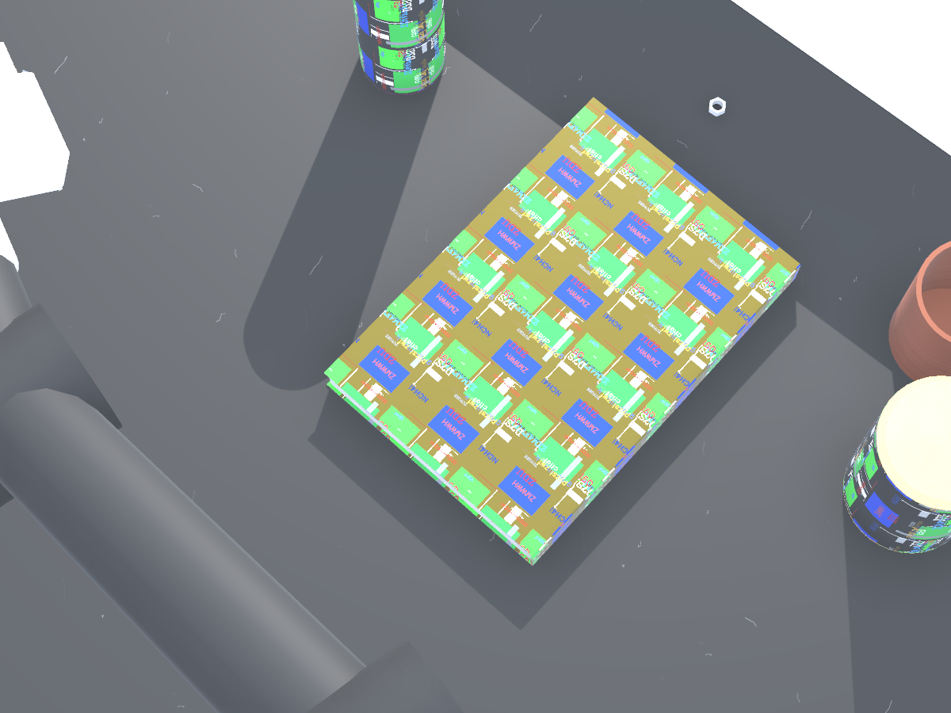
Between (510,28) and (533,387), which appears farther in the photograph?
(510,28)

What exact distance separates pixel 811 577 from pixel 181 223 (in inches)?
16.94

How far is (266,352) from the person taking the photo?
117.5cm

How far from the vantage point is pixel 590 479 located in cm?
112.7

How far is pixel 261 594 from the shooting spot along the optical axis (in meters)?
0.77

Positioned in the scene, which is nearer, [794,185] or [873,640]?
[873,640]

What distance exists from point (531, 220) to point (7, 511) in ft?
1.15

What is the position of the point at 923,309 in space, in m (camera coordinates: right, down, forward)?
(0.249, -0.026, 1.100)

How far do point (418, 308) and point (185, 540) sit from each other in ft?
1.28

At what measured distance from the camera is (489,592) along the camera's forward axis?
3.705 feet

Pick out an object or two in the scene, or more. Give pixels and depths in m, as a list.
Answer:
- book (562,329): 1.155 m

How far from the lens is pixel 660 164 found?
1188mm

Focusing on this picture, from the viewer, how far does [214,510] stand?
1145mm

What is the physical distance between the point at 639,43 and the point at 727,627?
371 millimetres

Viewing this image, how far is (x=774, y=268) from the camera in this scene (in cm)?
116.7

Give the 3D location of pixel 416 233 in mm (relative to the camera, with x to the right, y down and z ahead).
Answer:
(-36, -75, 1199)

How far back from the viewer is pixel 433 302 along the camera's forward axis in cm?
116.1
